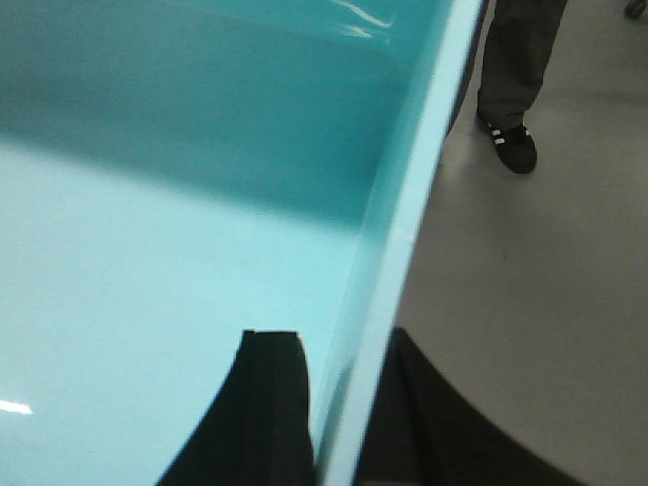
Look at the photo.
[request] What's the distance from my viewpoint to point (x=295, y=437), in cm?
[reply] 8.3 cm
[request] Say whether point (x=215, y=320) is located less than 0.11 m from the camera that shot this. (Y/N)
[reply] N
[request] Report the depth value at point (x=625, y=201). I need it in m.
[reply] 1.389 m
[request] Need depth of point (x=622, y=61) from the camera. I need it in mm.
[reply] 1625 mm
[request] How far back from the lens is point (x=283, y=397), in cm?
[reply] 9.1 cm
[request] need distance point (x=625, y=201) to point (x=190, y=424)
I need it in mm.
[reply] 1459 mm
